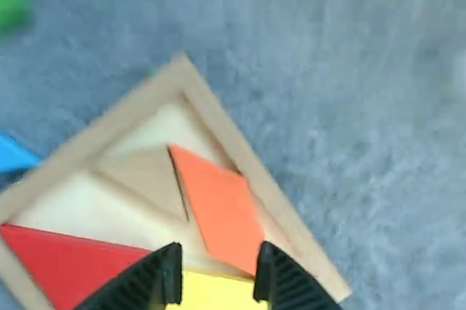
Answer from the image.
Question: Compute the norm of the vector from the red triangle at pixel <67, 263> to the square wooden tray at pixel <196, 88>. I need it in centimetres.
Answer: ~9.2 cm

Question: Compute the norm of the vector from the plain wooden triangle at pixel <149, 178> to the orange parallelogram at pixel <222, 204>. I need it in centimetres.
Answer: ~3.4 cm

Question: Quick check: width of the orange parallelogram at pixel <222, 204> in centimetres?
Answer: ~2.6 cm

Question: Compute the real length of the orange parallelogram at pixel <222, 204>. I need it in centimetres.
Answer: ~5.1 cm

